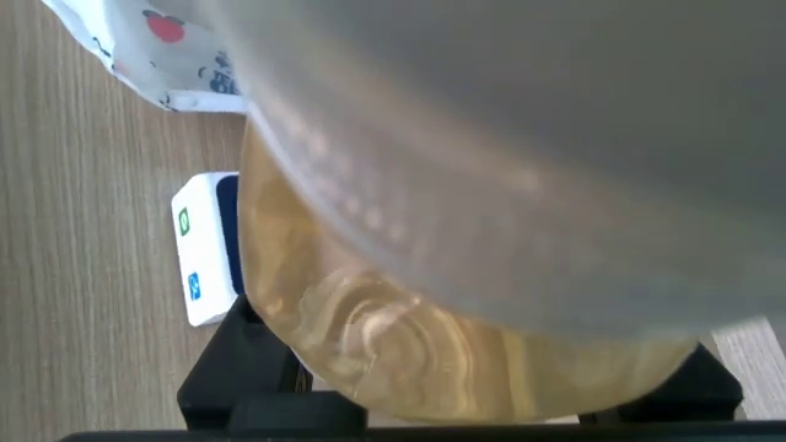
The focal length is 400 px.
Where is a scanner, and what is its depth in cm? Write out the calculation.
Pixel: (202, 265)
Opposite edges: (203, 173), (210, 323)
Size in pixels = √((210 - 203)² + (323 - 173)²) = 150 px
True size ≈ 9.7 cm
Depth = focal length · true size / size in pixels = 400 · 9.7 / 150 = 25.9 cm
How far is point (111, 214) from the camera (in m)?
0.27
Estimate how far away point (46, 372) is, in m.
0.23
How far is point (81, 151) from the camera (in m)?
0.27
